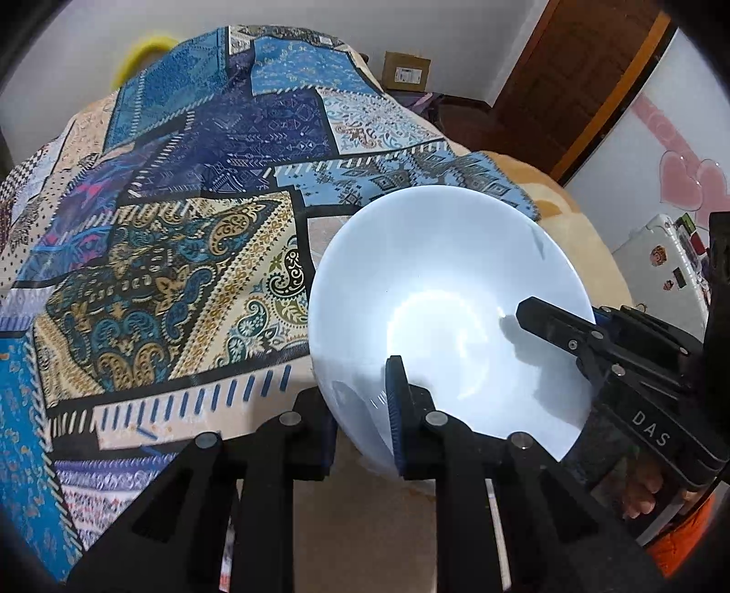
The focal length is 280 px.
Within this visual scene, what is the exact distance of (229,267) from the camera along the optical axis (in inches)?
5.49

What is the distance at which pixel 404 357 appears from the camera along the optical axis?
0.140m

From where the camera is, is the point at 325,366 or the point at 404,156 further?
the point at 404,156

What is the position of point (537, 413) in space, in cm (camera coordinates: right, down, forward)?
(8.9, 6.1, 11.7)

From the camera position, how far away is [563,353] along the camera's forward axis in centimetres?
12.1

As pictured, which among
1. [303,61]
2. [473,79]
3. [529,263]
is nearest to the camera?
[529,263]

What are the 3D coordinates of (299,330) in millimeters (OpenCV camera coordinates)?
(-36, 19, 147)

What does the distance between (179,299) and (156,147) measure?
25.2cm

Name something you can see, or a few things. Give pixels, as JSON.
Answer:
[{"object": "patchwork cover", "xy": [191, 219]}]

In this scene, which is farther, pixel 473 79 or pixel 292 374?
pixel 473 79

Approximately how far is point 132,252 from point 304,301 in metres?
0.121

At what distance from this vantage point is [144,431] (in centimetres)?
10.2

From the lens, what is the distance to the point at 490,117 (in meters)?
1.670

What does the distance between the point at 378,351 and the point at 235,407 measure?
0.079 meters

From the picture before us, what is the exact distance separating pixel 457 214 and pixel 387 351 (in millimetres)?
82

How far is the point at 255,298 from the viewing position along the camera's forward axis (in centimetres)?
14.3

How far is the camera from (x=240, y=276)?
0.140 metres

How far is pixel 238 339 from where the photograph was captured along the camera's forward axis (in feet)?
0.445
